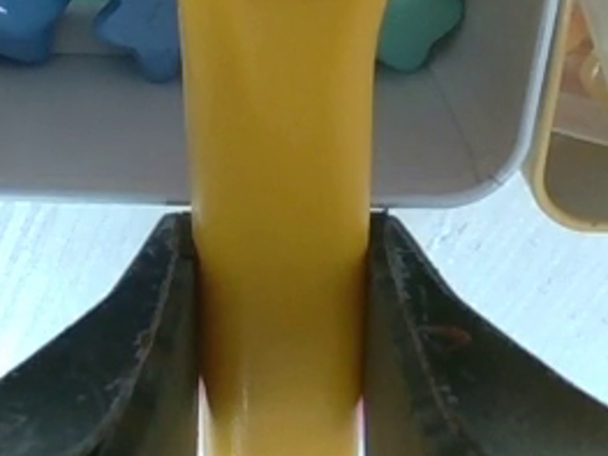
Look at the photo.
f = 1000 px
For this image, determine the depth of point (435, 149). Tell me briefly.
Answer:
The depth of point (435, 149) is 0.165 m.
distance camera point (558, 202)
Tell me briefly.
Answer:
The camera is separated from point (558, 202) by 0.164 m.
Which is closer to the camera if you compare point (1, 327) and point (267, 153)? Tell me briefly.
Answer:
For point (1, 327) versus point (267, 153), closer to the camera is point (267, 153).
